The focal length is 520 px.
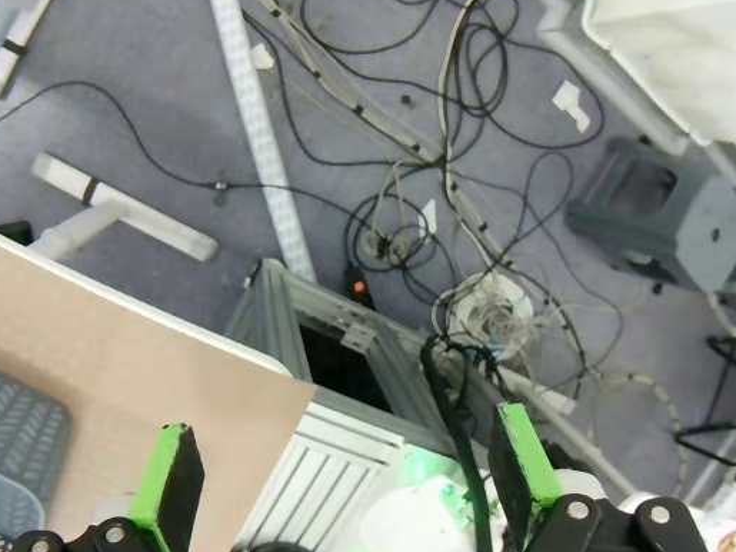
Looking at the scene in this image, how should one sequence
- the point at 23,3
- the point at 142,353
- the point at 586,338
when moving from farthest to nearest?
the point at 586,338 > the point at 23,3 > the point at 142,353

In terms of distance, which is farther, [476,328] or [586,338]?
[586,338]

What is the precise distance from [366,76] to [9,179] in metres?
0.943

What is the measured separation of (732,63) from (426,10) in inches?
30.02

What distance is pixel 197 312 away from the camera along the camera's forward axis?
4.224 feet

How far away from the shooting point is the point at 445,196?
135.6cm

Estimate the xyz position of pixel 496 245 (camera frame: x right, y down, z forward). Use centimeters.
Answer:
(36.0, -8.7, 143.0)

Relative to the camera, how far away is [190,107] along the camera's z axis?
1.153m

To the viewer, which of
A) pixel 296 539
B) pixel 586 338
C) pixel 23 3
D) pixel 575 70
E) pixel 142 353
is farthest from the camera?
pixel 586 338

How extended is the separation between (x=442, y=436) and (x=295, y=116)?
853mm

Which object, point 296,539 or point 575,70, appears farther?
point 575,70

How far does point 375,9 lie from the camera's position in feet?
3.870

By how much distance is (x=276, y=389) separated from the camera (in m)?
0.434

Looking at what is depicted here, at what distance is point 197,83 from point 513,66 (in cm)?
82.0

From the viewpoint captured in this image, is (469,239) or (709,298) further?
(709,298)

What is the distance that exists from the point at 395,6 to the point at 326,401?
3.319 feet

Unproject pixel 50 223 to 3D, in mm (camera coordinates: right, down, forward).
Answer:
(-797, -138, 1138)

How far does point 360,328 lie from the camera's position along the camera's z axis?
114.9 centimetres

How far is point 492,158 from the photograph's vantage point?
1357 mm

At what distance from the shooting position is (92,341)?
38.6 cm

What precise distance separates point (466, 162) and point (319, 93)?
1.394 feet

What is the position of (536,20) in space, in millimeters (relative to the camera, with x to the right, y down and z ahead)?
(463, -710, 1272)

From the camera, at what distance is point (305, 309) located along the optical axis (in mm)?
1143
